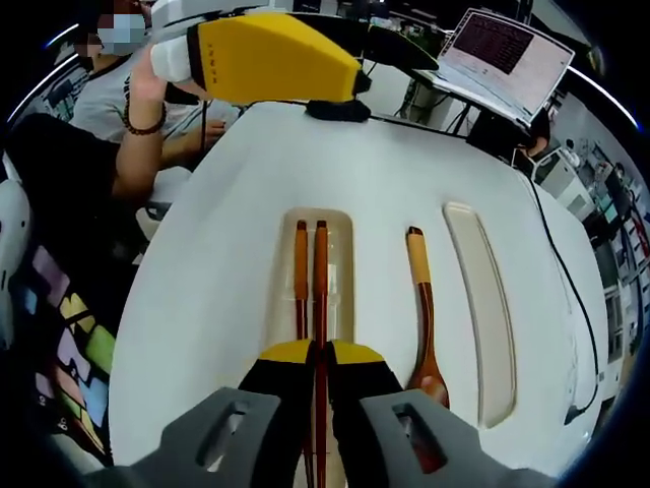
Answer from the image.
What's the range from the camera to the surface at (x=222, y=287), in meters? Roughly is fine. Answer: Around 0.14 m
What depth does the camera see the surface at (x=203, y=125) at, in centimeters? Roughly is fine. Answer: Around 20 cm
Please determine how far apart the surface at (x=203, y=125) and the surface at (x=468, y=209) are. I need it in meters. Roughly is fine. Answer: Around 0.33 m
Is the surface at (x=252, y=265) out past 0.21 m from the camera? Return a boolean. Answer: False
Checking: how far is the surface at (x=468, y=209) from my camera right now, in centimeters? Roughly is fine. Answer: Around 21 cm
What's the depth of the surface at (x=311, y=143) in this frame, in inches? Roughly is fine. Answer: Around 10 in
